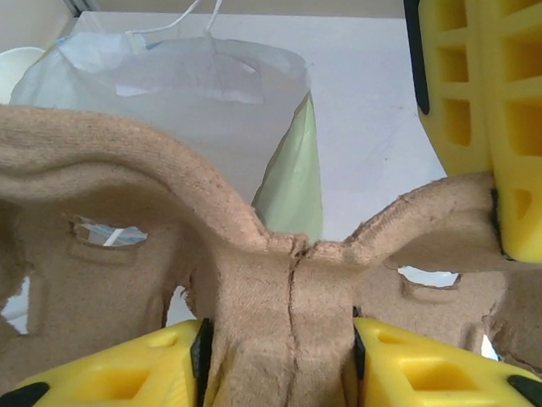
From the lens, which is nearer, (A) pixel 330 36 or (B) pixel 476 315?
(B) pixel 476 315

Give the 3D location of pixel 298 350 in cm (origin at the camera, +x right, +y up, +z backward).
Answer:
(0.5, -2.7, -7.1)

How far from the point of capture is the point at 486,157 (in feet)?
0.254

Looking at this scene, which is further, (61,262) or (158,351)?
(61,262)

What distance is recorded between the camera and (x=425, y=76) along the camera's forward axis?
0.092 metres

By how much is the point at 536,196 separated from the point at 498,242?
1.6 centimetres

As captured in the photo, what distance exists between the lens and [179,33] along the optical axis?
66.6cm

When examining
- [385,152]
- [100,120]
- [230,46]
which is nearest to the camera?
[100,120]

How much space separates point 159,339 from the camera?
0.081 m

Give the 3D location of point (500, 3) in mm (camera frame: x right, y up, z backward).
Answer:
(39, 34, -65)

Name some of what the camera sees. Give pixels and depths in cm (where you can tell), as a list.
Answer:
- white plastic bag (151,85)
- white cup (3,70): 40.0 cm

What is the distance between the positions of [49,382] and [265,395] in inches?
1.45

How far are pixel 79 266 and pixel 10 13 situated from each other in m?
0.725

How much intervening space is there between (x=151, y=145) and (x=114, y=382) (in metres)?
0.045

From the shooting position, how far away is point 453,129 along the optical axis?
8.8 cm

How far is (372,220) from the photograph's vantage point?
7.5cm

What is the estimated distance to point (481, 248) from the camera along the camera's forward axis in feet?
0.276

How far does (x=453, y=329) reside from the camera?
0.370 feet
